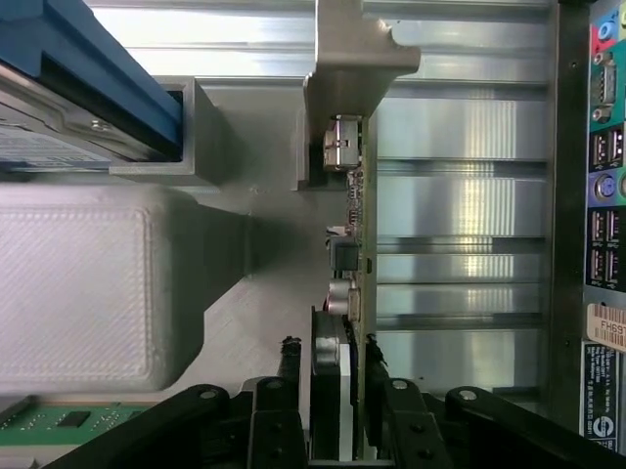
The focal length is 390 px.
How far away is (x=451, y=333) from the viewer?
0.656ft

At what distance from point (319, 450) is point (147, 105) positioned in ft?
0.395

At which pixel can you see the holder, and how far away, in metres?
[73,288], 0.049 metres

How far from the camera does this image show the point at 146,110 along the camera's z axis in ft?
0.396

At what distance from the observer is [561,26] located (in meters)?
0.179

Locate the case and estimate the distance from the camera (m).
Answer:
(603, 146), 0.171 m

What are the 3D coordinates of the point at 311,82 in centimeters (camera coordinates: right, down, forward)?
(0.0, -3.3, 8.0)

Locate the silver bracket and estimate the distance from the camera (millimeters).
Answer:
[353,59], 69 millimeters

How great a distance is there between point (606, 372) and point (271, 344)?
16.4 cm

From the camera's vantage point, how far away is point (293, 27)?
0.193 metres

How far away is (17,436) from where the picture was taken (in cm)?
16.4

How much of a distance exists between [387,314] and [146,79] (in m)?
0.150

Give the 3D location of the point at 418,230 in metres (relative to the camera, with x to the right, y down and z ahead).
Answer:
(0.055, -0.005, 0.198)

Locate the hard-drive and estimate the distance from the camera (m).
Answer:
(87,88), 0.089 m

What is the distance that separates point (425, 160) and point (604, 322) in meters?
0.110

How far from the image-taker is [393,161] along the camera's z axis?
197mm

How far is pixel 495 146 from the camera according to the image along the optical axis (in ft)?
0.647

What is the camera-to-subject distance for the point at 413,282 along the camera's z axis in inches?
7.84

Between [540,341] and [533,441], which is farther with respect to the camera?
[540,341]

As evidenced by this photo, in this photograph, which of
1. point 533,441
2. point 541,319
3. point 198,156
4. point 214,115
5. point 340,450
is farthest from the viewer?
point 541,319

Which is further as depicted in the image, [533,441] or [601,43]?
[601,43]
